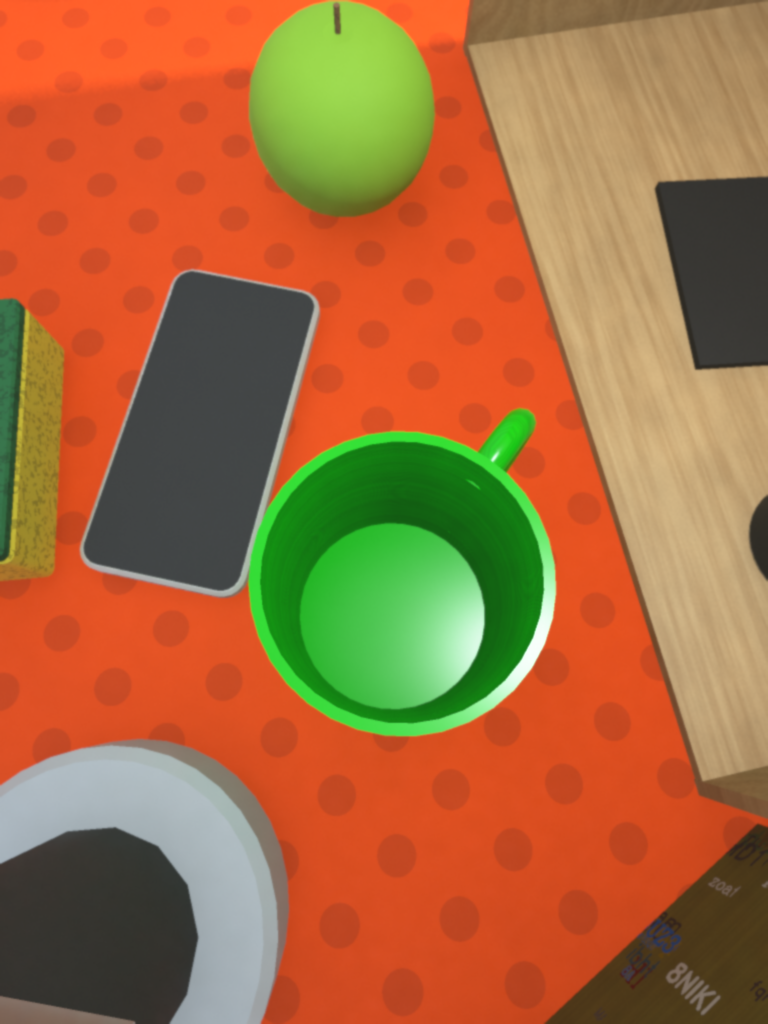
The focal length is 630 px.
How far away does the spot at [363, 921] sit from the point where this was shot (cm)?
Around 23.0 cm

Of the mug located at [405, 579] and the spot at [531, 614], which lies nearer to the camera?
The spot at [531, 614]

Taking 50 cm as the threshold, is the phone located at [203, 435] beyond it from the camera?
No

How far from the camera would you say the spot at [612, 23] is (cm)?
Around 33.8 cm

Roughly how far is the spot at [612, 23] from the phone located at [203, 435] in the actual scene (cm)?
Around 31.1 cm

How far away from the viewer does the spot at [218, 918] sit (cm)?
Around 19.8 cm

